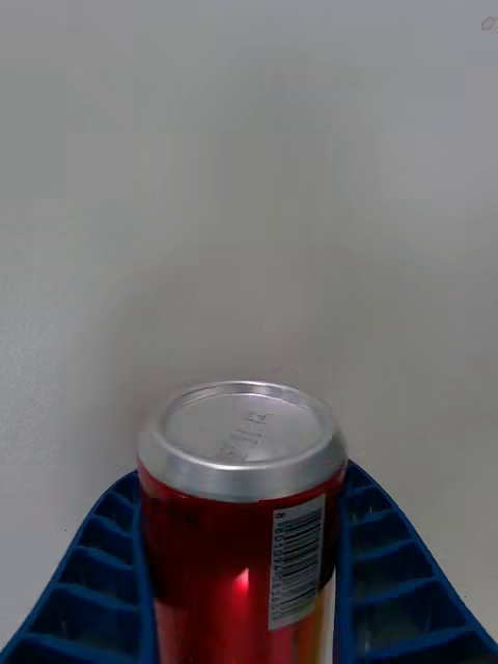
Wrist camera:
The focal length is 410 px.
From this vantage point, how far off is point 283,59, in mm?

126 millimetres.

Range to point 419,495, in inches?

6.7 inches.

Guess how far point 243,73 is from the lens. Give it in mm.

124 millimetres.

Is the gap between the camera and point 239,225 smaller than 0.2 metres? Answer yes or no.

Yes.

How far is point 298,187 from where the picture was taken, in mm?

134 millimetres.

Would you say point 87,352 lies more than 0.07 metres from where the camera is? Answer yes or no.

Yes.

